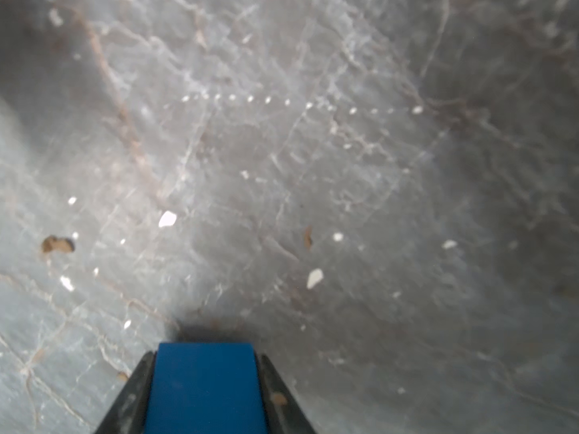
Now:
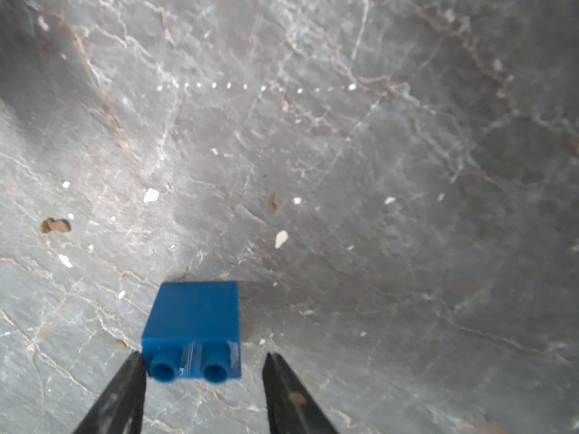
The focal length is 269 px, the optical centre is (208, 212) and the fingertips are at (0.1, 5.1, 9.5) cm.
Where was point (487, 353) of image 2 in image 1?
[548, 425]
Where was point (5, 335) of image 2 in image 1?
out of view
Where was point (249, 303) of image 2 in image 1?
[271, 346]
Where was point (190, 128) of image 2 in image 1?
[218, 146]
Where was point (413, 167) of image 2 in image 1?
[483, 208]
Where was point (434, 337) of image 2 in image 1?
[486, 402]
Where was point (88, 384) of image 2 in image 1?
[84, 415]
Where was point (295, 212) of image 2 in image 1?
[333, 250]
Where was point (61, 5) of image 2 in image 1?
out of view
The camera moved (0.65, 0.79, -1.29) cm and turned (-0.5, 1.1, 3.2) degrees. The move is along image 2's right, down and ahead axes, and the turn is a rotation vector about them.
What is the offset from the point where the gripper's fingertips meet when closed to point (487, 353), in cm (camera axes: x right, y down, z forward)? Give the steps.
Same point in image 1: (548, 425)
Lens distortion: small
Corrected for the turn = (548, 425) rotated by (0.5, -1.1, -3.2) degrees = (544, 398)
Shift in x = 544 - 487 = 57 px
Pixels from centre = 544 - 208 = 336 px
Depth = (focal length × move right - pixels from centre × move ahead) / shift = (269 × 0.65 - 336 × (-1.29)) / 57 = (174.85 - (-433.44)) / 57 = 608.29 / 57 = 10.7 cm
Right of the camera ≈ 11.1 cm
Down from the camera ≈ 5.2 cm
Offset = (right, down, depth) - fingertips = (11.1, 5.2, 10.7) - (0.1, 5.1, 9.5) = (11.0, 0.1, 1.2) cm
Between the fingers? no
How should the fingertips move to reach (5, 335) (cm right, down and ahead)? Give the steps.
Same point in image 1: out of view, so can't triangulate
Estimated depth ≈ 13.1 cm
Right of the camera ≈ -9.9 cm
Down from the camera ≈ 5.6 cm
Offset = (right, down, depth) - fingertips = (-9.9, 5.6, 13.1) - (0.1, 5.1, 9.5) = (-10.0, 0.5, 3.6) cm
Between the fingers? no
